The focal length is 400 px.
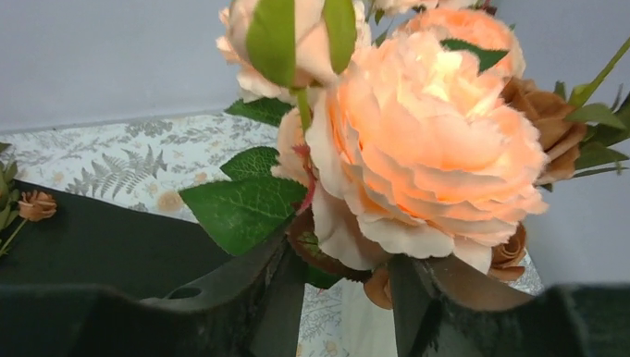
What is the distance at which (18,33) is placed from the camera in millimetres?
597

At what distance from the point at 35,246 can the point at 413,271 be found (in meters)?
0.645

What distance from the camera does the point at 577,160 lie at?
169mm

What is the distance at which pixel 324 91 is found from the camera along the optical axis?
0.335 ft

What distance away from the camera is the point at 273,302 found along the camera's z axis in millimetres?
89

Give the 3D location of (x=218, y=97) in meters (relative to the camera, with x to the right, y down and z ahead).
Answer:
(-0.170, -0.145, 0.728)

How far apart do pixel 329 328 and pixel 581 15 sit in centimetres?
47.3

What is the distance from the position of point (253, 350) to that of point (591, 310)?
0.185 feet

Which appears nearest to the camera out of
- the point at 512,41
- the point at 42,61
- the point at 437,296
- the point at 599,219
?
the point at 437,296

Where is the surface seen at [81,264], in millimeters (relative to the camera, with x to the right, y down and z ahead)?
(-311, 114, 563)

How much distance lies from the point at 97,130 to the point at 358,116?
0.732 meters

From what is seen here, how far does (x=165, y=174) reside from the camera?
653 millimetres

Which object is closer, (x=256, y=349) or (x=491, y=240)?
(x=256, y=349)

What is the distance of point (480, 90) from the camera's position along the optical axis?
0.102 metres

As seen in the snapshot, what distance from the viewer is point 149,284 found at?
53.9 cm

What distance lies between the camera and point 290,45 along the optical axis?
9.1 centimetres

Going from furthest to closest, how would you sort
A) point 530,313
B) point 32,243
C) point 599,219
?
1. point 32,243
2. point 599,219
3. point 530,313

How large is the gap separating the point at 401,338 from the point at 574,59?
47.5 centimetres

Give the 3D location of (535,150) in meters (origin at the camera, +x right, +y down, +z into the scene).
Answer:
(0.056, -0.007, 0.096)

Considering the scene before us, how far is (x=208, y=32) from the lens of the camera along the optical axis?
24.53 inches

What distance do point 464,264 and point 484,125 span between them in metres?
0.033

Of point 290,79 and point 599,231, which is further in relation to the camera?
point 599,231

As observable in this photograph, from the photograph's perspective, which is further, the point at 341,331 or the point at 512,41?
the point at 341,331
